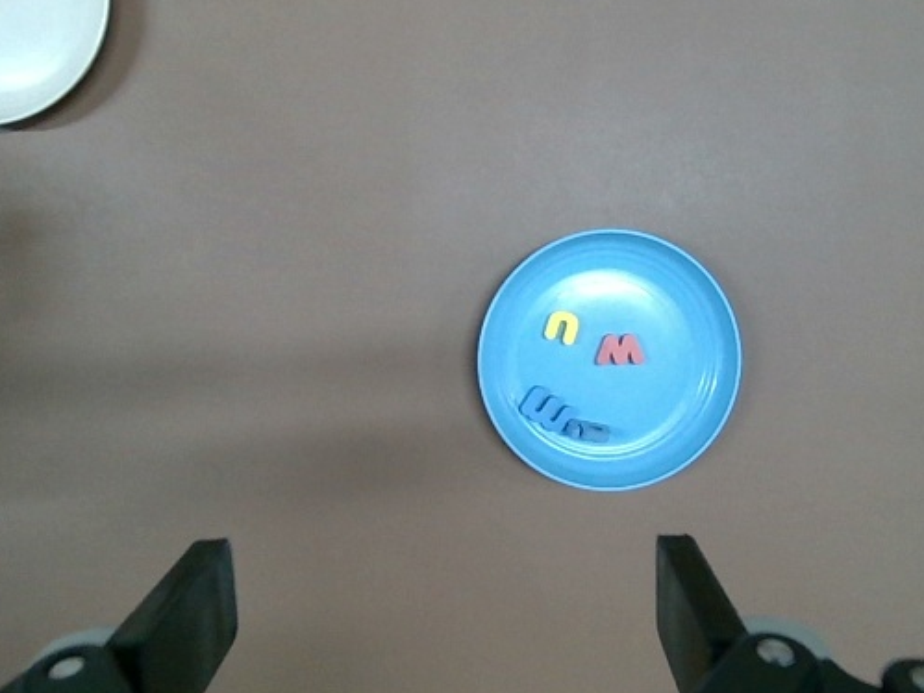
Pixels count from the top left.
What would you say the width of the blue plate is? 19.7 centimetres.
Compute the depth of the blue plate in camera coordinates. 55.4 centimetres.
